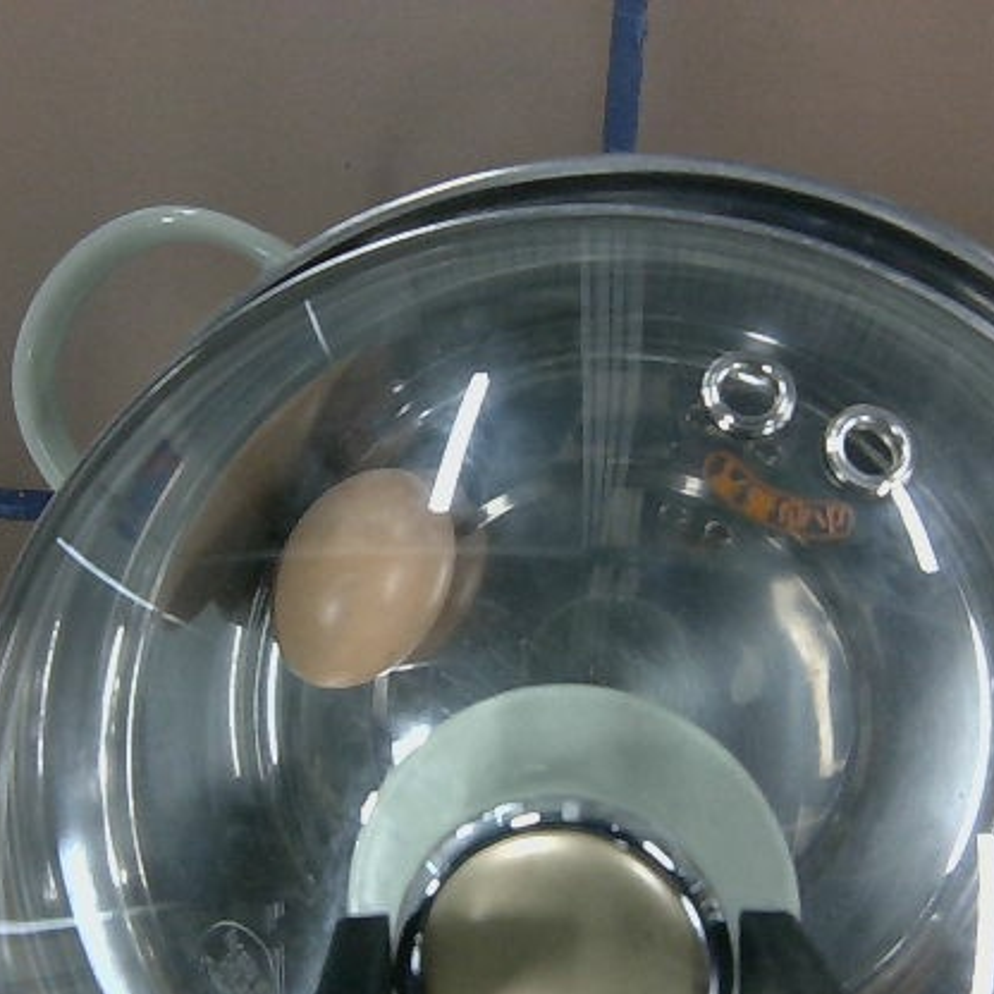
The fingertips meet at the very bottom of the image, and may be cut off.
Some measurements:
(1) What direction, left or right, puts the gripper in line with the egg at <366, 562>? Tell me briefly.
Solution: My answer: left.
(2) Left or right of the gripper: the lid at <722, 448>? Tell me briefly.
Solution: The answer is right.
(3) What is the forward (approach-axis) distance from the jaw tips to the egg at <366, 562> in cm? Tell me briefly.
Solution: 11.4 cm forward.
(4) How much does the wrist need to advance for the fingertips to be even with the lid at <722, 448> in cm? Tell me briefly.
Solution: 11.0 cm along the approach axis.
(5) Would the jaws have to travel up or down in the wrist-cam image to be aimed directly at the egg at <366, 562>? Answer in a sentence.
Solution: It has to go up to point at the egg at <366, 562>.
